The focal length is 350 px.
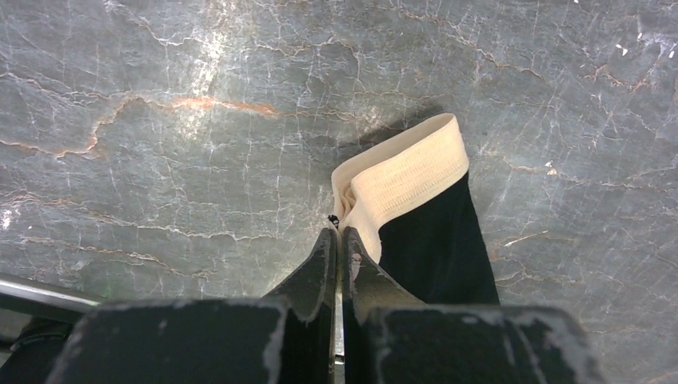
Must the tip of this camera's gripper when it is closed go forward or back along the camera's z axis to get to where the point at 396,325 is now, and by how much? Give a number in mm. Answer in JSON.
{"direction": "back", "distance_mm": 117}

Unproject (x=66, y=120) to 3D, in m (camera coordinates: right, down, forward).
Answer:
(-0.145, -0.038, 0.178)

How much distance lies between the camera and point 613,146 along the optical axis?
22.8 cm

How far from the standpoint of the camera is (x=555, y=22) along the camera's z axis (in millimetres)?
186

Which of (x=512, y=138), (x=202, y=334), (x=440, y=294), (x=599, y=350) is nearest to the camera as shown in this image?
(x=202, y=334)

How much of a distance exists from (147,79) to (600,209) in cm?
30.6

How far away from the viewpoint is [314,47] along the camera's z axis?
6.99 inches

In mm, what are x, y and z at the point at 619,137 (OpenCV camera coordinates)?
(181, -37, 225)

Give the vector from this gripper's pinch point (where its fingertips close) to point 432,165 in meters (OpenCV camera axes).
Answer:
(0.051, -0.034, 0.041)

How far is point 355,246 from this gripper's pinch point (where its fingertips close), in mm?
33

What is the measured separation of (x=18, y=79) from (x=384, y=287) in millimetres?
204

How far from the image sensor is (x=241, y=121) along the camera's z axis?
0.190 m

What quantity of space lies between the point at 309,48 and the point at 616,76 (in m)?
0.183

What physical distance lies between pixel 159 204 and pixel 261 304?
0.201 m

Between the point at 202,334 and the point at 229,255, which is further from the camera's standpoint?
the point at 229,255

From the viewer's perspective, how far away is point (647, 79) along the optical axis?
209 millimetres

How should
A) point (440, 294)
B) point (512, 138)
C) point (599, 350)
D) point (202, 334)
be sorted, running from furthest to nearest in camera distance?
point (599, 350) > point (440, 294) > point (512, 138) > point (202, 334)

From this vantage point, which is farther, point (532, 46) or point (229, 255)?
point (229, 255)

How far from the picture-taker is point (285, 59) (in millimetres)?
179

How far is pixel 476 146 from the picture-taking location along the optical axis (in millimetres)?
215

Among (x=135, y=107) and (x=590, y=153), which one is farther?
(x=590, y=153)

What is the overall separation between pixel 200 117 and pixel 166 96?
1.9cm

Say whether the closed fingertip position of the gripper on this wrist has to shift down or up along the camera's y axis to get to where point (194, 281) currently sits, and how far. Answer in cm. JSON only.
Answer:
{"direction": "down", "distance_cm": 4.2}

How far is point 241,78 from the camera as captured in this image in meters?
0.180

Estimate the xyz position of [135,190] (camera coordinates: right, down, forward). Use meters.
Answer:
(-0.122, -0.002, 0.200)

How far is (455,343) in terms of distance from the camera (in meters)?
0.031

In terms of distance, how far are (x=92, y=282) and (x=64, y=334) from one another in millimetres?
39
